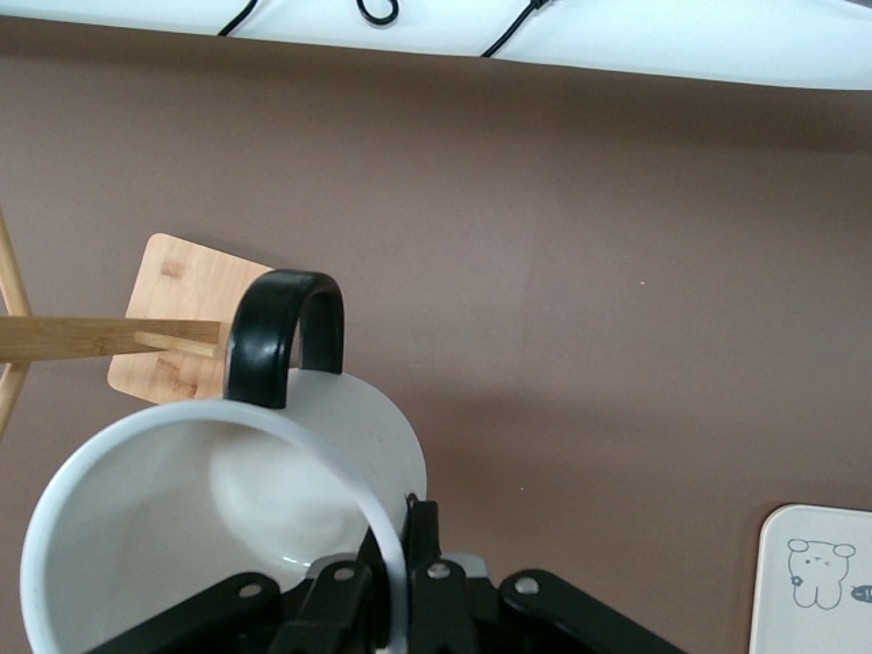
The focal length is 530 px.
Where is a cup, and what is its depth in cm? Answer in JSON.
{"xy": [267, 480], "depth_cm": 19.7}
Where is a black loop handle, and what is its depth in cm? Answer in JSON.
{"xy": [282, 299], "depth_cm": 14.0}
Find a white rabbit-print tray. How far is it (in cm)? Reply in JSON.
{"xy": [812, 593], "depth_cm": 48.2}
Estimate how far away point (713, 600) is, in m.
0.489
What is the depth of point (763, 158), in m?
0.488
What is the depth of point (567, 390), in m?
0.496
